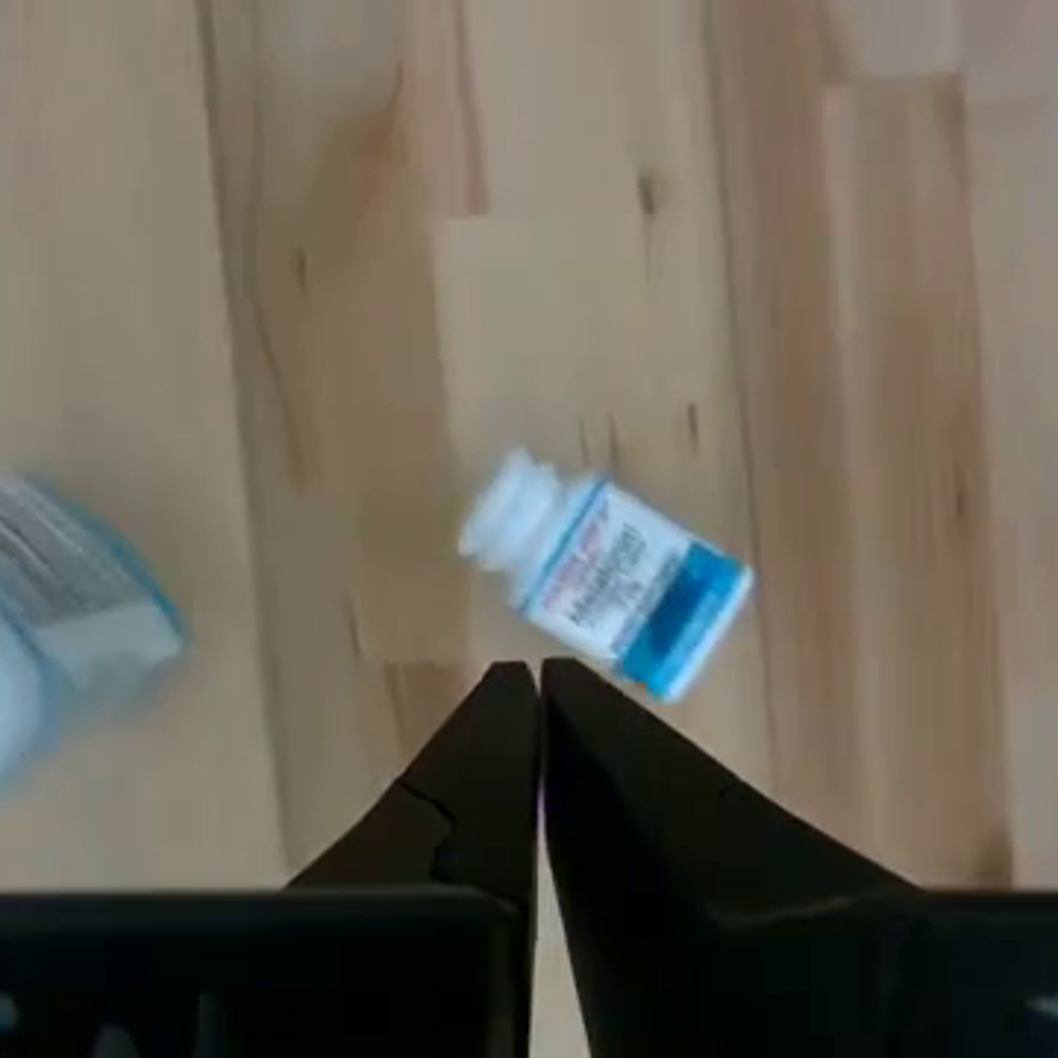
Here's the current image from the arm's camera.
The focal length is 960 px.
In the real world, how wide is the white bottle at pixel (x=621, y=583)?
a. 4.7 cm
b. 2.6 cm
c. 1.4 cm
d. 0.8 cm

a

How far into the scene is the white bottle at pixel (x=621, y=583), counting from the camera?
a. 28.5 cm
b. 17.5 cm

a

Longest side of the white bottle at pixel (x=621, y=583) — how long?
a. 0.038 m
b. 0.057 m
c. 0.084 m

c

